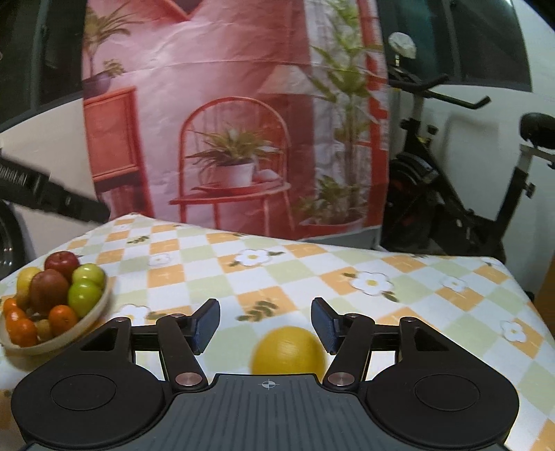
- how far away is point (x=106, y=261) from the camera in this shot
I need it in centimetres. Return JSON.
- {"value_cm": 40.5}
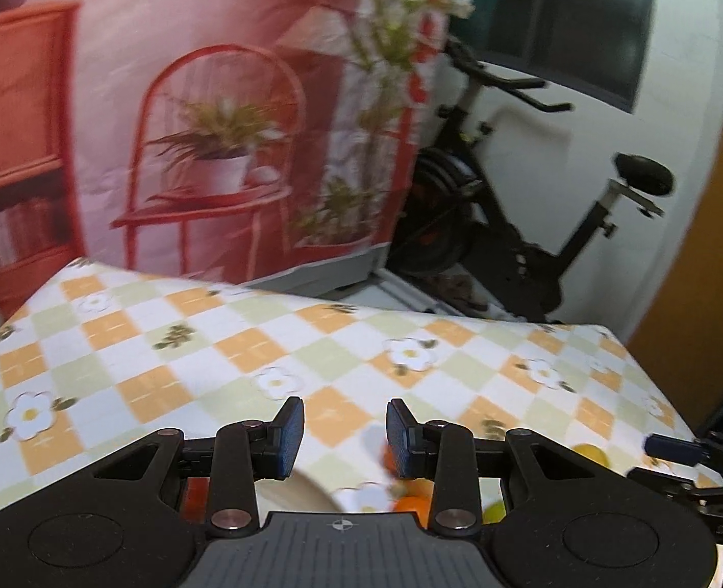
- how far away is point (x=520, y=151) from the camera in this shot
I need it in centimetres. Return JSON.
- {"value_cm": 135.6}
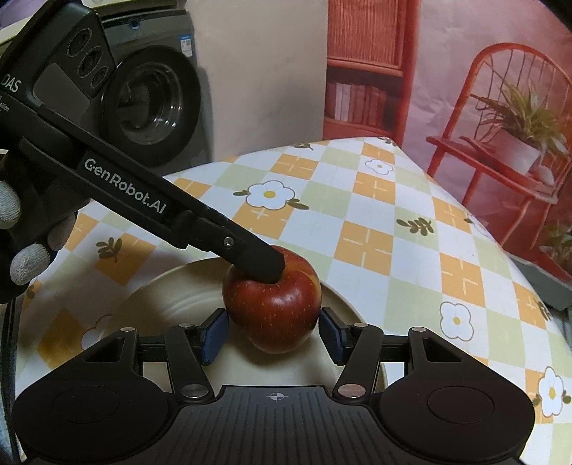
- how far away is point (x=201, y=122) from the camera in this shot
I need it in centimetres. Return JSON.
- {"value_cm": 112.3}
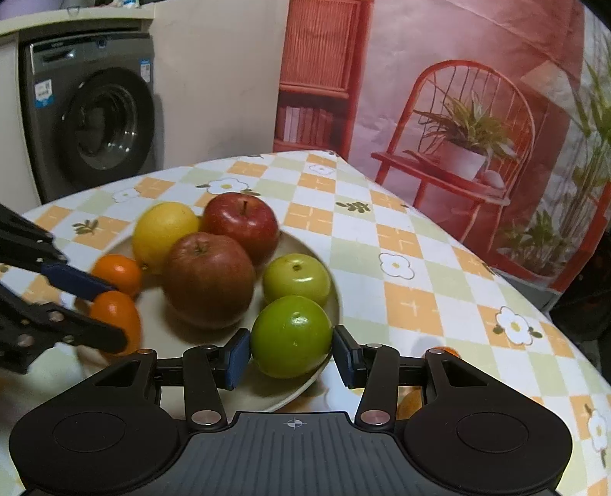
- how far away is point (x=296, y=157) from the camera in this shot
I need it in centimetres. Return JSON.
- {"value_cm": 50.9}
